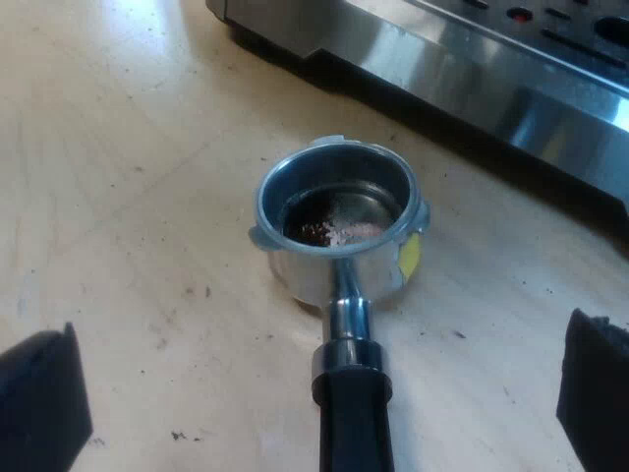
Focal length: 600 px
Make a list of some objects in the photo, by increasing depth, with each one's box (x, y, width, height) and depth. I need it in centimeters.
1. silver espresso machine: [206, 0, 423, 211], 23.1 cm
2. metal portafilter: [250, 136, 179, 336], 23.4 cm

